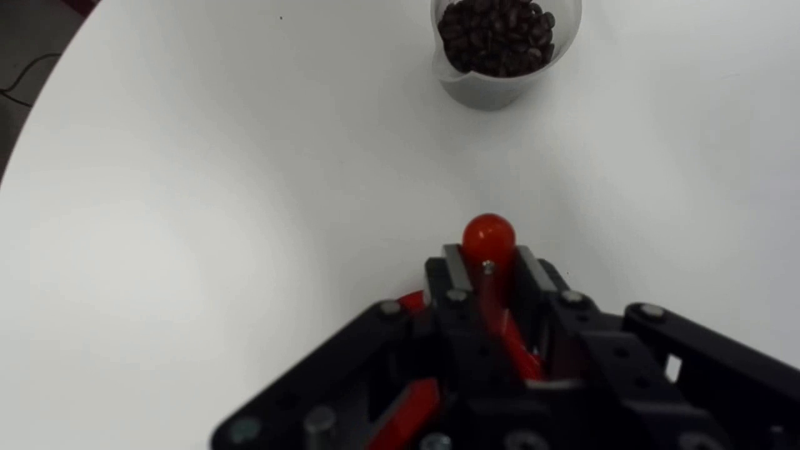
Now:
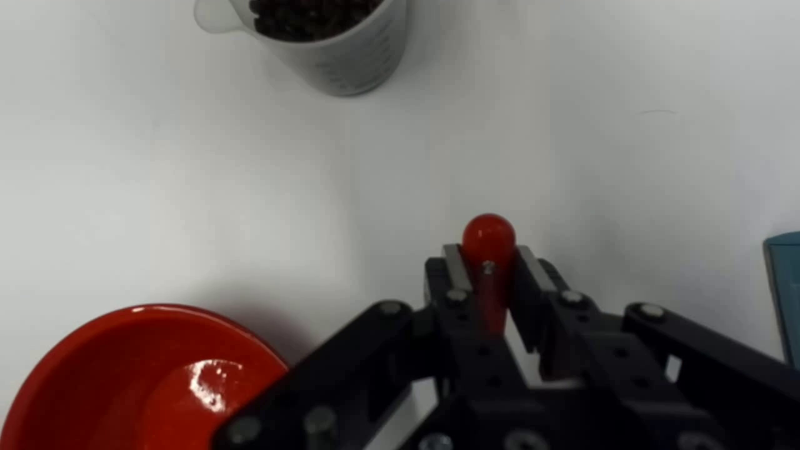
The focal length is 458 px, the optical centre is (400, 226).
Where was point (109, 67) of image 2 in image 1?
[296, 125]
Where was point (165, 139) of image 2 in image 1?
[357, 172]
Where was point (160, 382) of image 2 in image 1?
hidden
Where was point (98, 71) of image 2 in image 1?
[287, 130]
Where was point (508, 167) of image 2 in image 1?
[633, 138]
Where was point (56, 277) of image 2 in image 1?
[290, 300]
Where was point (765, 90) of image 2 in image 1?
out of view
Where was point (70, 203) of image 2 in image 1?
[288, 239]
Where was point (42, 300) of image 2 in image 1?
[282, 322]
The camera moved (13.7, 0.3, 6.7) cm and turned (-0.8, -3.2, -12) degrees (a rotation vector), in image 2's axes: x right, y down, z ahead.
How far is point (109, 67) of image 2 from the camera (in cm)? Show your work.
Match in image 1: (296, 125)
Lens distortion: small
Corrected for the turn = (296, 125) rotated by (0.8, 3.2, 12) degrees = (346, 103)
Disparity in x = 346 - 109 = 237 px
Pixels from centre = 346 - 400 = -54 px
Depth = (focal length × move right - pixels from centre × move ahead) / disparity = (458 × 13.7 - (-54) × 6.7) / 237 = (6274.6 - (-361.8)) / 237 = 6636.4 / 237 = 28.0 cm
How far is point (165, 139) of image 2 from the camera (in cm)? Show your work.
Match in image 1: (357, 172)
Lens distortion: small
Corrected for the turn = (357, 172) rotated by (0.8, 3.2, 12) degrees = (395, 161)
Disparity in x = 395 - 165 = 230 px
Pixels from centre = 395 - 400 = -5 px
Depth = (focal length × move right - pixels from centre × move ahead) / disparity = (458 × 13.7 - (-5) × 6.7) / 230 = (6274.6 - (-33.5)) / 230 = 6308.1 / 230 = 27.4 cm
